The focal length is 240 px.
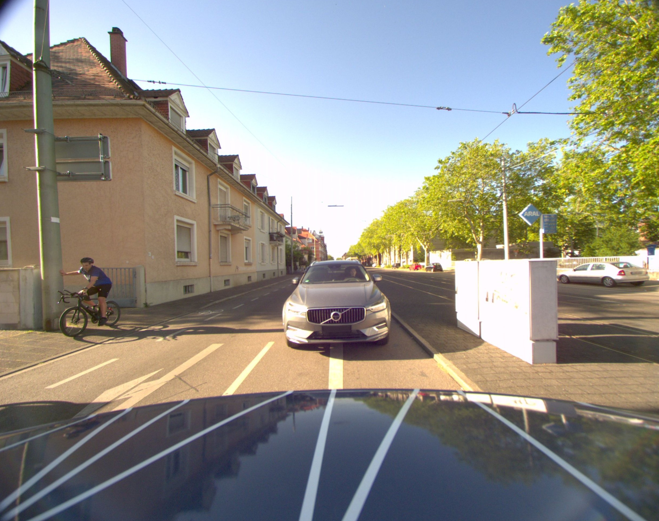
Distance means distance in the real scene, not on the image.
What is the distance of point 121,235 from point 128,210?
97 centimetres

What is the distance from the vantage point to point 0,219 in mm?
9518

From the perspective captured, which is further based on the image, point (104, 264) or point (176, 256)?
point (176, 256)

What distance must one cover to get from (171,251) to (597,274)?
22.9 meters

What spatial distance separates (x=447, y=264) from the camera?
42609mm

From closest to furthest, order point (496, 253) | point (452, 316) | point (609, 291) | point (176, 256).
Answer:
point (452, 316), point (176, 256), point (609, 291), point (496, 253)

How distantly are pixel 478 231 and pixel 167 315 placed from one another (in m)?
35.9

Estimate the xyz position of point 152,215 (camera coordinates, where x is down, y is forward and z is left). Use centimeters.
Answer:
(-178, 992, 703)

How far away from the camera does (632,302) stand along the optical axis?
8.16 m

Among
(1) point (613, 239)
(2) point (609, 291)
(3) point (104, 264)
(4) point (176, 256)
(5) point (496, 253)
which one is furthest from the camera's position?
(5) point (496, 253)

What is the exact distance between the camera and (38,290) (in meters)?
6.07

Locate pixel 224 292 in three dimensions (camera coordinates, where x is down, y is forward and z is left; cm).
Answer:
(194, 1483, 631)

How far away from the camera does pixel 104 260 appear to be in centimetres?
940

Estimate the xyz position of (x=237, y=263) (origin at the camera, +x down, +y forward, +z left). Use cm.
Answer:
(24, 1817, 672)

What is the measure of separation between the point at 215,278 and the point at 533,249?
5132 cm

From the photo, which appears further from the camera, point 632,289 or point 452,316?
point 632,289

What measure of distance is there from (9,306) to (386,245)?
78.0 m

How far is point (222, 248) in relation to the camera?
16.2 meters

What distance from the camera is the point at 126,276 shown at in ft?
30.9

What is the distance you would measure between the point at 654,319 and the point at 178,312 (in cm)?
1412

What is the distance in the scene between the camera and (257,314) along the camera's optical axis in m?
8.72

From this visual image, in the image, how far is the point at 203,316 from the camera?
28.7ft

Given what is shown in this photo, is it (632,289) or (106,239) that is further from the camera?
(632,289)
